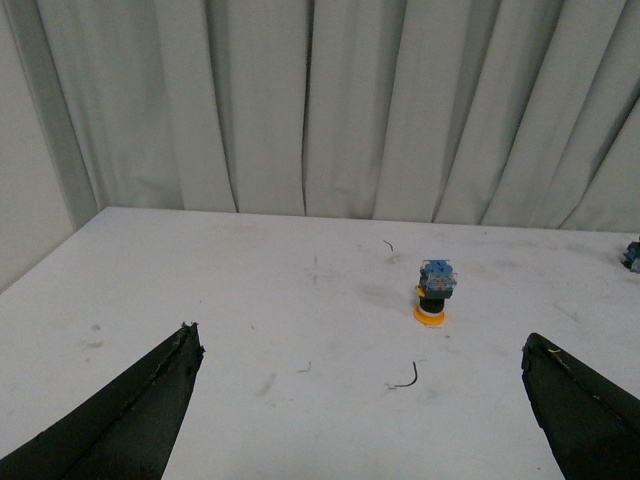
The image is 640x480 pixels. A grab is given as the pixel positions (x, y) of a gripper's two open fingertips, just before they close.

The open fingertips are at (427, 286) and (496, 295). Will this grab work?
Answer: No

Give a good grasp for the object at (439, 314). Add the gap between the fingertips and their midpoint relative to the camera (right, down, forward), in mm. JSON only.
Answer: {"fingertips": [[397, 285], [470, 291]], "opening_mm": 84, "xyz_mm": [133, 50, 464]}

